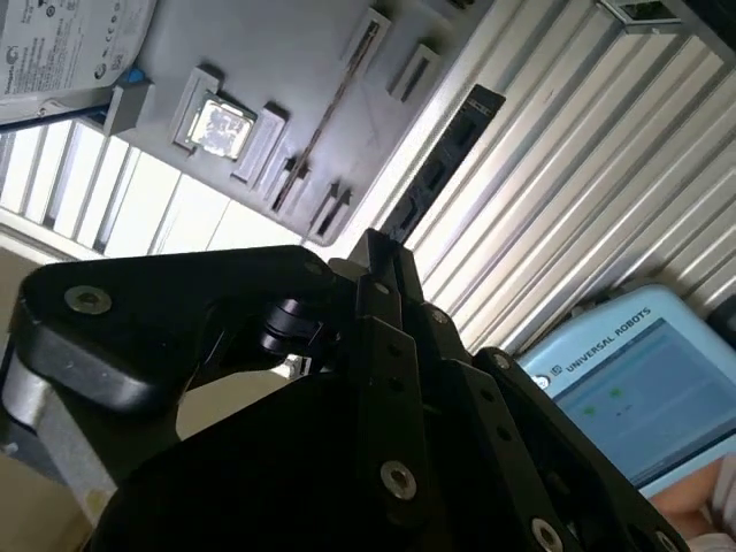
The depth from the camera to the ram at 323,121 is 0.31 m.
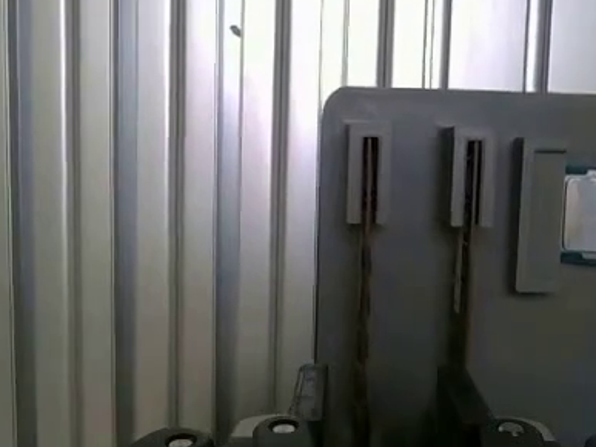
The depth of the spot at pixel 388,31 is 0.23 m.
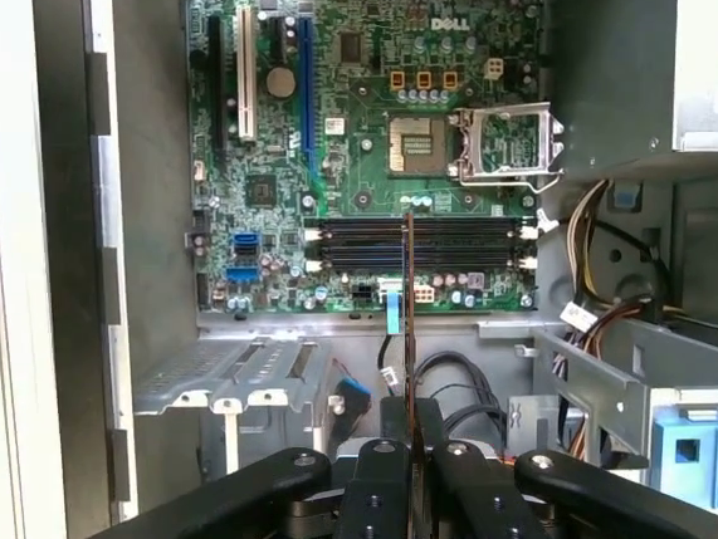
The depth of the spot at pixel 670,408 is 0.22 m.
